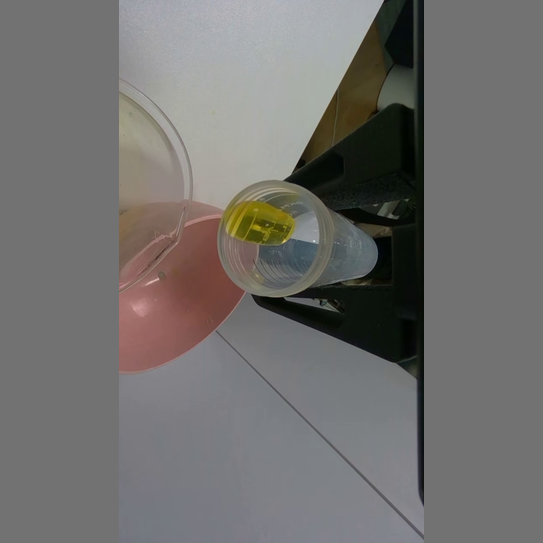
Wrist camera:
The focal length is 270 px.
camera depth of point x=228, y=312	11in
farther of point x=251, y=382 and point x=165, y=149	point x=251, y=382
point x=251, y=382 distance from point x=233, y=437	3in
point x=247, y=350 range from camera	17in
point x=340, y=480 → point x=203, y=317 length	9in
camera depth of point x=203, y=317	11in
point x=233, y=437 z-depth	11in
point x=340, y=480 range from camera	12in
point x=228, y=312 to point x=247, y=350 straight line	7in
